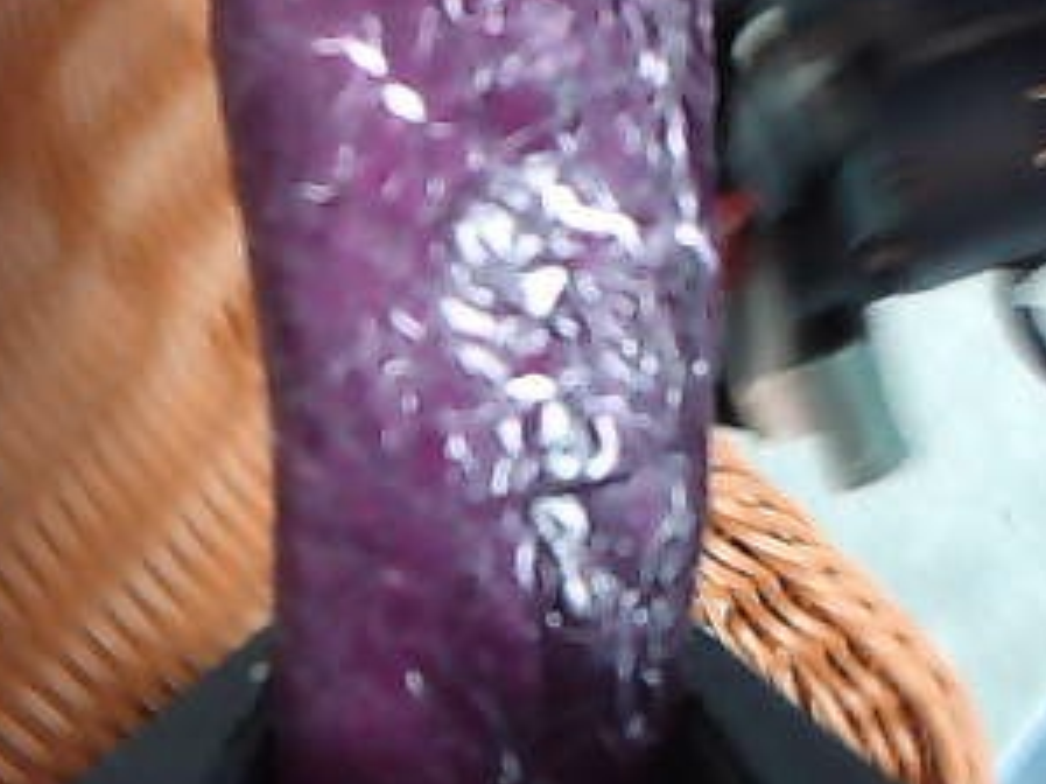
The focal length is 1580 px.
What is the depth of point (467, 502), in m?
0.10
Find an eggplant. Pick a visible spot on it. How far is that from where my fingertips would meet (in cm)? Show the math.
Where the fingertips would meet: at (476, 670), depth ≈ 13.3 cm
Eggplant: at (456, 274), depth ≈ 9.3 cm
Forward = object depth - fingertip depth = 9.3 - 13.3 = -4.0 cm
Right of the fingertips ≈ -0.1 cm
Down from the fingertips ≈ -3.1 cm
Distance = sqrt(forward^2 + right^2 + down^2) = sqrt((-4.0)^2 + (-0.1)^2 + (-3.1)^2) = 5.1 cm
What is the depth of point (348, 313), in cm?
9.4
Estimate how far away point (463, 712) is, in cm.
9.8
